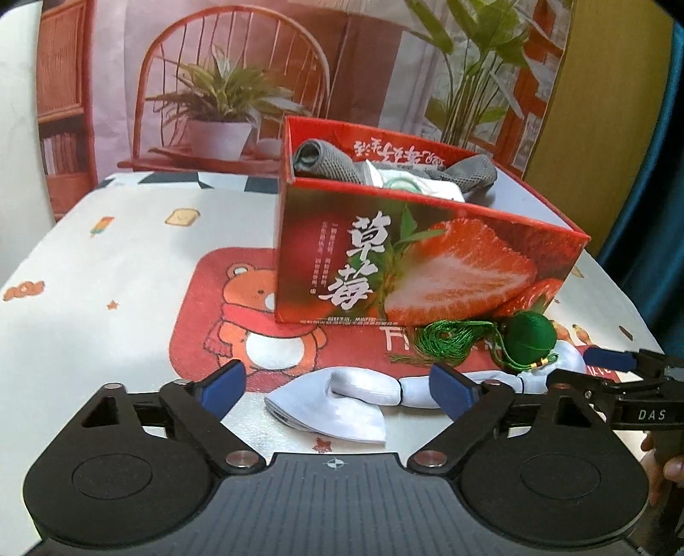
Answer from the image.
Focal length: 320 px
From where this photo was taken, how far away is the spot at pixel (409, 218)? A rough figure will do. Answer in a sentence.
The spot at pixel (409, 218) appears at a camera distance of 21 centimeters.
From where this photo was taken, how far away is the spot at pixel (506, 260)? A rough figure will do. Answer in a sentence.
The spot at pixel (506, 260) appears at a camera distance of 25 centimeters.
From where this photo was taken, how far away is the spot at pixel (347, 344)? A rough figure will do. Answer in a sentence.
The spot at pixel (347, 344) appears at a camera distance of 26 centimeters.
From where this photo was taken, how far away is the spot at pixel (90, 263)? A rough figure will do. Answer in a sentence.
The spot at pixel (90, 263) appears at a camera distance of 26 centimeters.
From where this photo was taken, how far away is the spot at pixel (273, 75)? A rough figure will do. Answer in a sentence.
The spot at pixel (273, 75) appears at a camera distance of 49 centimeters.
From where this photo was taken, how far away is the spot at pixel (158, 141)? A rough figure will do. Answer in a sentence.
The spot at pixel (158, 141) appears at a camera distance of 54 centimeters.
